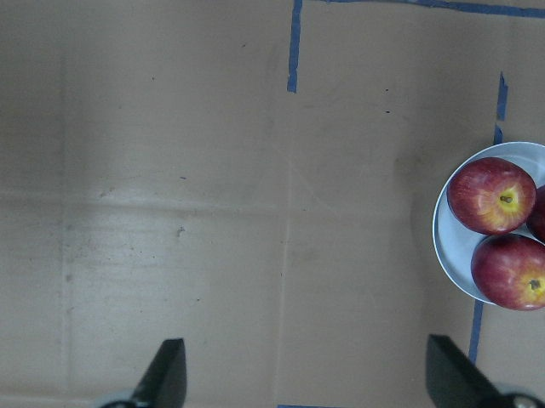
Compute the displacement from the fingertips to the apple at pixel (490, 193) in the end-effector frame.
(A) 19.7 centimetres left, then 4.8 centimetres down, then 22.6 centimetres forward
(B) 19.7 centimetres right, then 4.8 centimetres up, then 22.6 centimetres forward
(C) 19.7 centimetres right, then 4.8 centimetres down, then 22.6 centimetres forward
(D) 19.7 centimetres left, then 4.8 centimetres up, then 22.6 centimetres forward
B

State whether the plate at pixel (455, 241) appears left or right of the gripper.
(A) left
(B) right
B

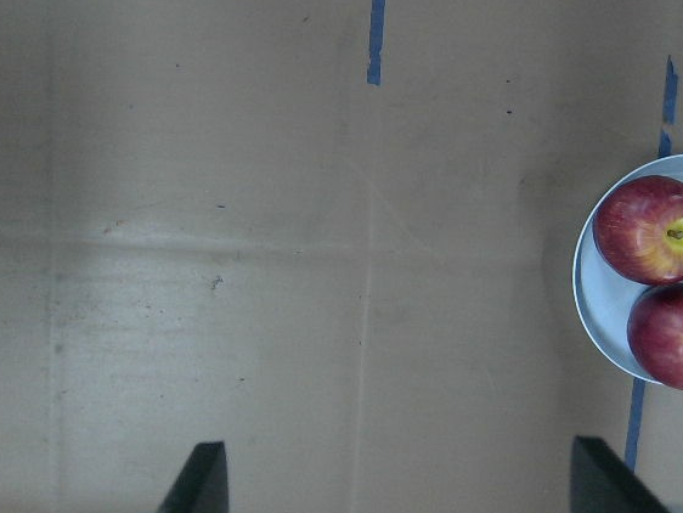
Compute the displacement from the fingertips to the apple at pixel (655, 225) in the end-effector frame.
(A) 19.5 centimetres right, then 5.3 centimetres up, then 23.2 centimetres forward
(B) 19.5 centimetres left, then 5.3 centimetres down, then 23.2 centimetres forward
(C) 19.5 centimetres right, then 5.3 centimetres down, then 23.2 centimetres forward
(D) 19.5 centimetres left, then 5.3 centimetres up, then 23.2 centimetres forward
A

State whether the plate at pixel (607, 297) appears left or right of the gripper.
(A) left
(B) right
B

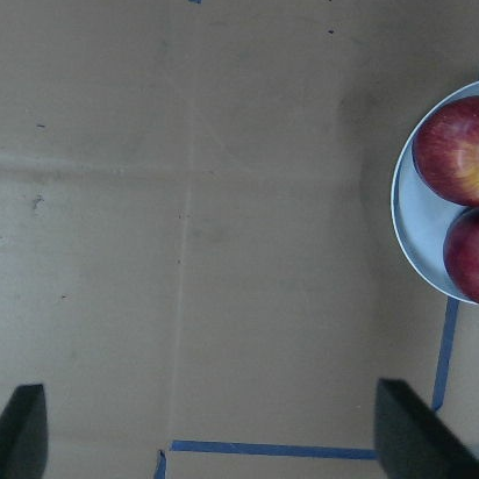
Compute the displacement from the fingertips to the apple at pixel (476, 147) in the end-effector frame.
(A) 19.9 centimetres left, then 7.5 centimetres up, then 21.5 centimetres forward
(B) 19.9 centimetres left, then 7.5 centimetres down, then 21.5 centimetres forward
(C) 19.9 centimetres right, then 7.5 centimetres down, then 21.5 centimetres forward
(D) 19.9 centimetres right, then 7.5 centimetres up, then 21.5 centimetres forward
D

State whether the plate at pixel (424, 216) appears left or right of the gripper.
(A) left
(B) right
B

